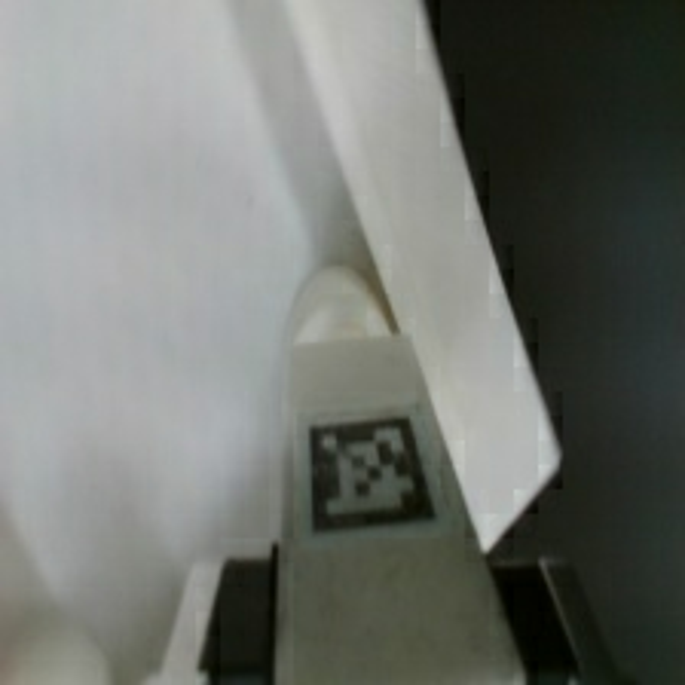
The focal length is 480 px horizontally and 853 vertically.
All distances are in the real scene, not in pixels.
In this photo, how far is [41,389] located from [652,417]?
0.665 feet

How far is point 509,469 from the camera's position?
0.14 metres

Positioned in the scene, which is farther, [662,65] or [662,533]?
[662,533]

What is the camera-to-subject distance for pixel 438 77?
4.70 inches

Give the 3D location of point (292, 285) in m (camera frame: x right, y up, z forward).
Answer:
(-0.017, 0.009, 0.151)

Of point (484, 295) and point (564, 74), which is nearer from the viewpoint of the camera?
point (484, 295)

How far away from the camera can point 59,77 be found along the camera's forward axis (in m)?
0.14

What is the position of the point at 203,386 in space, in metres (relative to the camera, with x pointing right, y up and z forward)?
(-0.046, -0.009, 0.154)

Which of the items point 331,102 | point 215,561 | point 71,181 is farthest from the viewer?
point 215,561

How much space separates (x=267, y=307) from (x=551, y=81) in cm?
9.6

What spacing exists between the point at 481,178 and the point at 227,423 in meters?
0.09

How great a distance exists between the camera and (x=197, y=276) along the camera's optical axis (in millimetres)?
149

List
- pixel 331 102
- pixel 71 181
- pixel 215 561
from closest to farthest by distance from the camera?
1. pixel 331 102
2. pixel 71 181
3. pixel 215 561

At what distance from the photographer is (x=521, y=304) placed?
0.16 metres

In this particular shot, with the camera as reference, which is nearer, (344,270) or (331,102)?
(331,102)

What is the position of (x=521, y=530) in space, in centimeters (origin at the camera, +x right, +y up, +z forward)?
(6.2, -3.9, 17.2)

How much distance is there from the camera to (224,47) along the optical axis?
13.9cm

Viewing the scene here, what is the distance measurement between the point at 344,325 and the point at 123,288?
0.07m

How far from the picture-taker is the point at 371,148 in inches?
4.77

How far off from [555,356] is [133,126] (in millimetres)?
139

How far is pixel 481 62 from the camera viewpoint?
147 mm

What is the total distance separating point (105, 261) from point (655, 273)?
0.18 metres

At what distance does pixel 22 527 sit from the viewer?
15.5 centimetres
